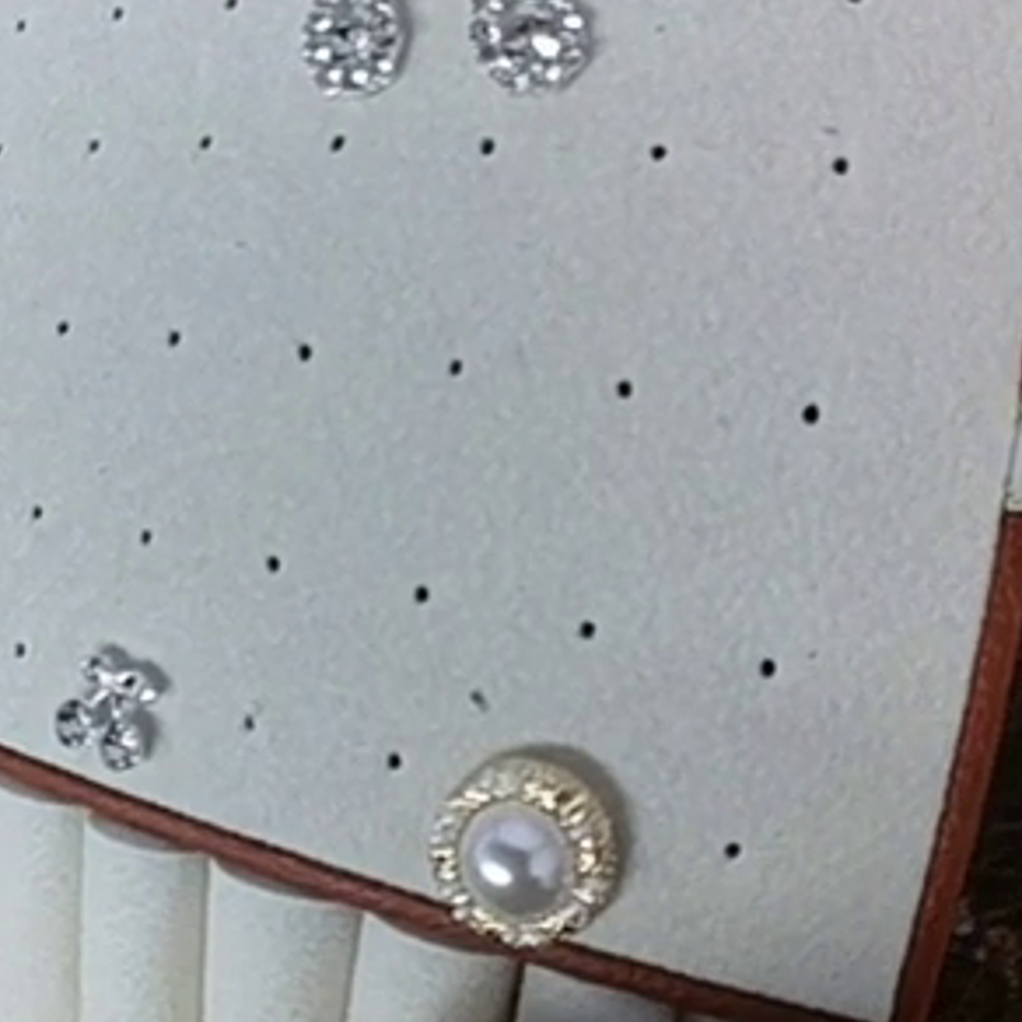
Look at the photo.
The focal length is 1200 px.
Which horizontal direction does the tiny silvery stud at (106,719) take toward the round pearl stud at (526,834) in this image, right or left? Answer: right
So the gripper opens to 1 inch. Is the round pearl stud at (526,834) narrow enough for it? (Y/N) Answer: Y
